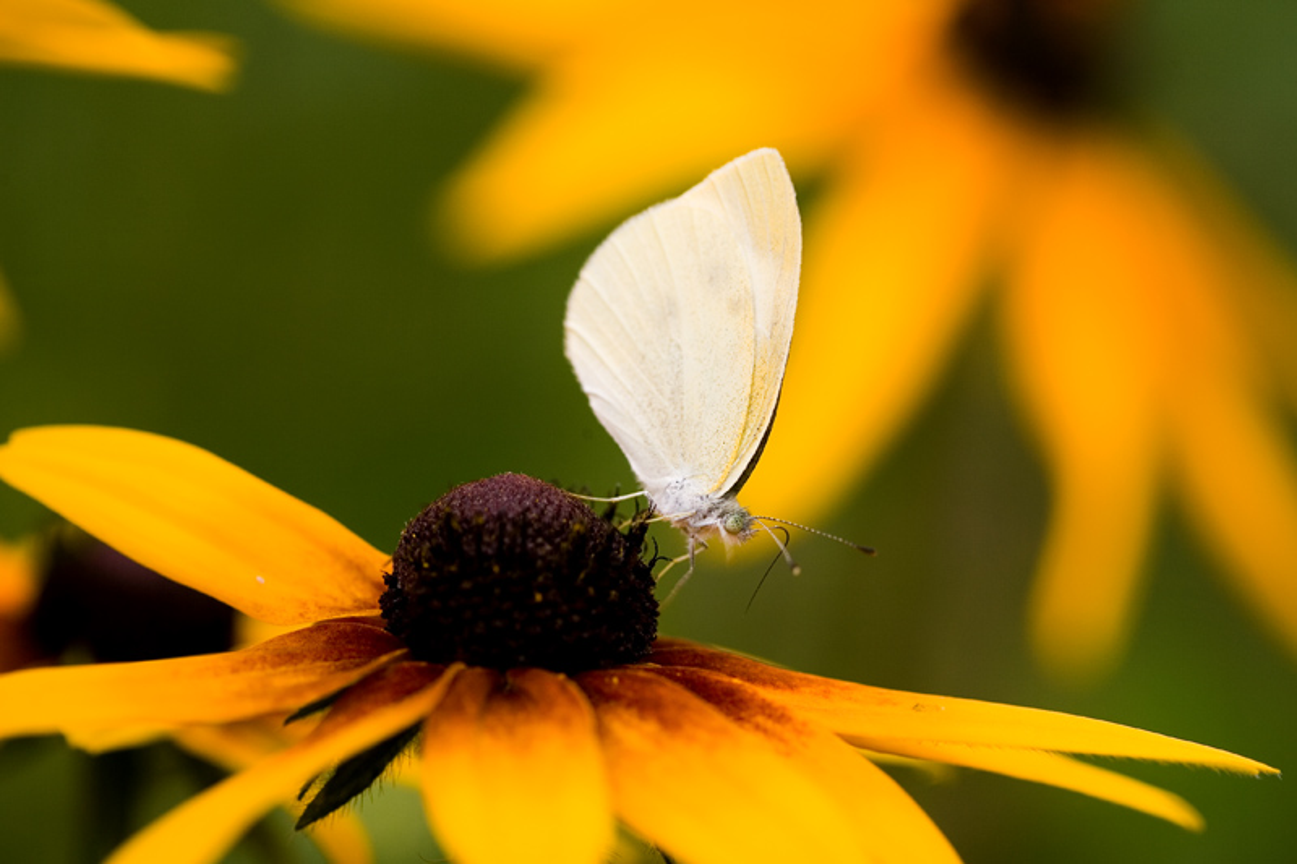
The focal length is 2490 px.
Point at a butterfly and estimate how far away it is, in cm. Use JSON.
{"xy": [694, 337], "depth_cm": 19.1}
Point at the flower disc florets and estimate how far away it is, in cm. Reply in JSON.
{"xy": [521, 581], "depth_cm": 16.8}
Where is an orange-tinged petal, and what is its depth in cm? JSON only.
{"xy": [945, 717], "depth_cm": 15.7}
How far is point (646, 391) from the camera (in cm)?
19.4
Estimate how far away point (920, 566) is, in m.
0.249
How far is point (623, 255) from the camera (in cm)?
19.1
